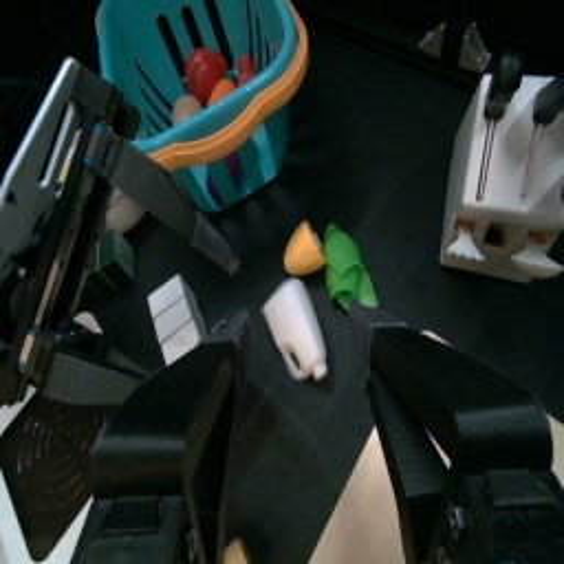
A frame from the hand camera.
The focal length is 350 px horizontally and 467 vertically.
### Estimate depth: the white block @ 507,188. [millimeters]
Estimated at 227 mm.

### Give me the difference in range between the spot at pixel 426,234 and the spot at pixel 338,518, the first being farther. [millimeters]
That's about 139 mm.

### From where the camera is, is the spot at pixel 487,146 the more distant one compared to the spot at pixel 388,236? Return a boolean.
false

